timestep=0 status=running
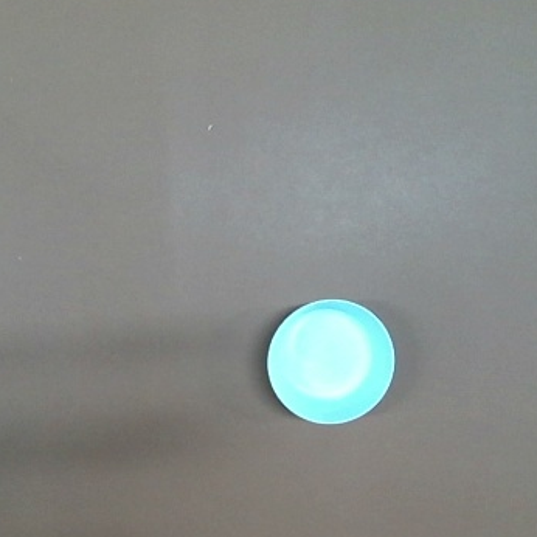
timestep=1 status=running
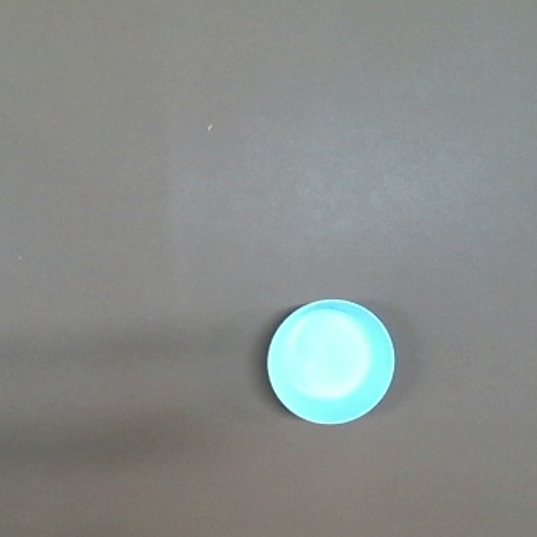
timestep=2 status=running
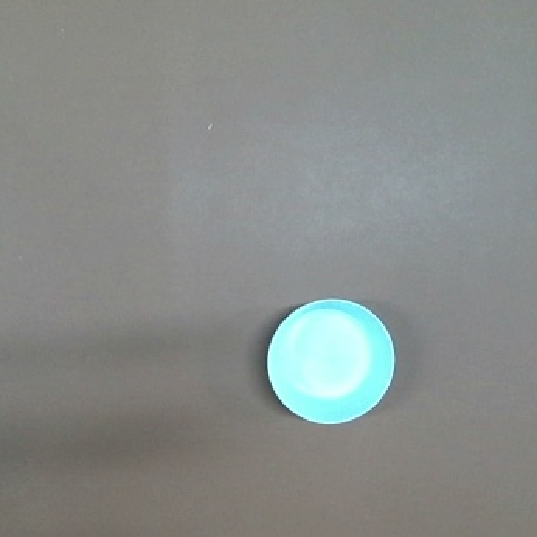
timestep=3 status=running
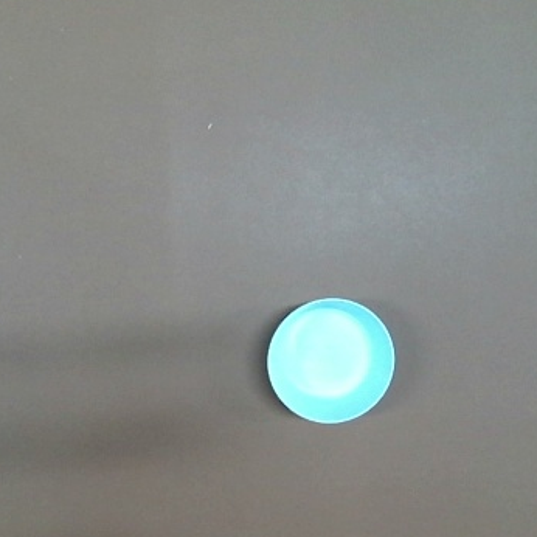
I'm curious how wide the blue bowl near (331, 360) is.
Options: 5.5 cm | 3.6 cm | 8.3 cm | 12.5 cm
12.5 cm
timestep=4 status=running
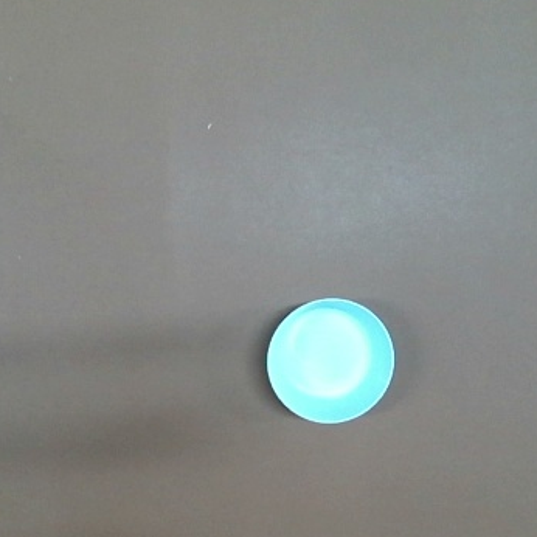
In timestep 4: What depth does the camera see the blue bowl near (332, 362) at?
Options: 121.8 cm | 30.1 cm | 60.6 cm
60.6 cm
